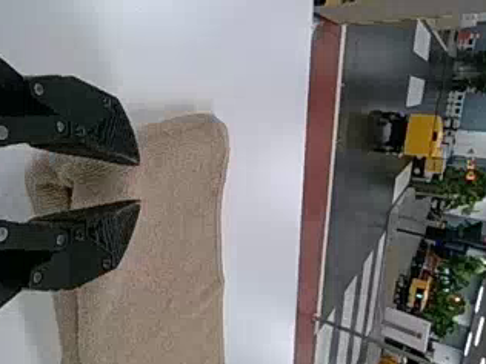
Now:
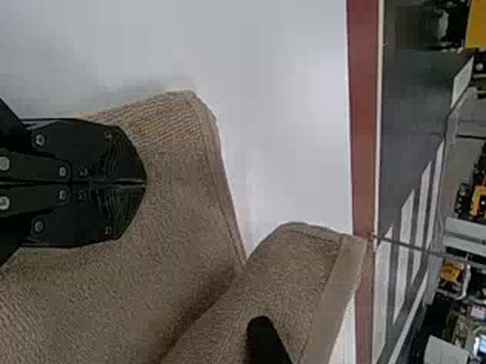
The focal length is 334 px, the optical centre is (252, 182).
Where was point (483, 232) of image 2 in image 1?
[419, 325]
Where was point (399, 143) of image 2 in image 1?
[345, 229]
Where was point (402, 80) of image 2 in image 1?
[350, 174]
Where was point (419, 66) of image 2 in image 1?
[365, 164]
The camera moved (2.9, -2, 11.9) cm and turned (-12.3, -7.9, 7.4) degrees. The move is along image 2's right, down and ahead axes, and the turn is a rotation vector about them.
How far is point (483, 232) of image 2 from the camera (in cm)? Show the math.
Same point in image 1: (419, 325)
Lens distortion: small
Without the rotation = (419, 325) rotated by (12.3, 7.9, -7.4) degrees = (482, 229)
Disparity in y = 229 - 232 = -3 px, too small to triangulate
Estimated depth ≈ 669.1 cm
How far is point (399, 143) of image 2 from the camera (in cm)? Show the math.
Same point in image 1: (345, 229)
Lens distortion: small
Without the rotation = (345, 229) rotated by (12.3, 7.9, -7.4) degrees = (397, 142)
Disparity in x = 397 - 399 = -2 px, too small to triangulate
Estimated depth ≈ 340.5 cm
